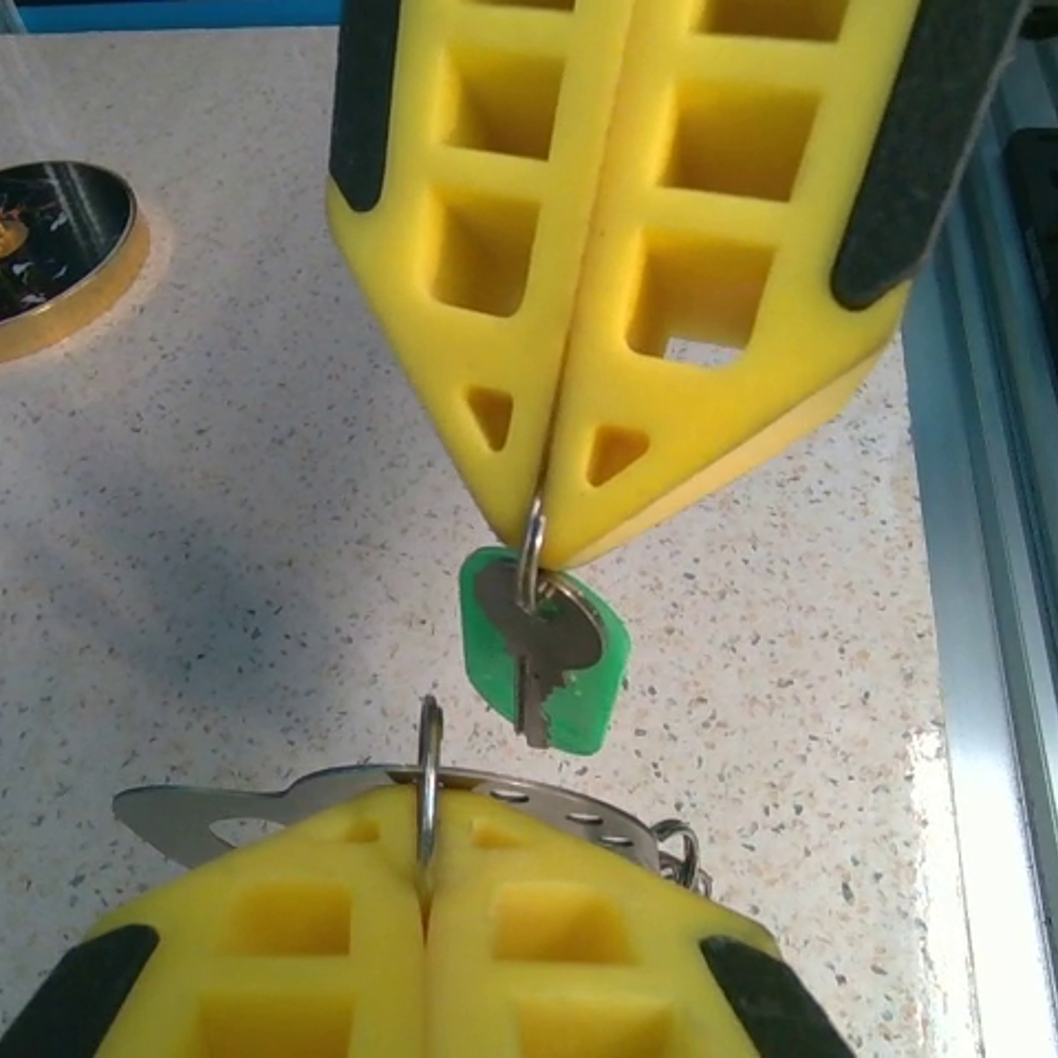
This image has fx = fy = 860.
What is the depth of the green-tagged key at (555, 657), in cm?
9.4
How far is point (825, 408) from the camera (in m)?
0.073
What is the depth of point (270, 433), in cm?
37.3
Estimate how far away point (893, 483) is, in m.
0.316
